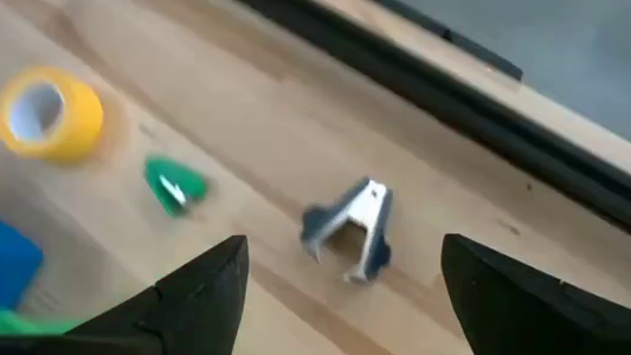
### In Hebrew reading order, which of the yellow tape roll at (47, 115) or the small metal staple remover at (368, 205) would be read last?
the yellow tape roll

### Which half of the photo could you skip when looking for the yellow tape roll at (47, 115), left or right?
right

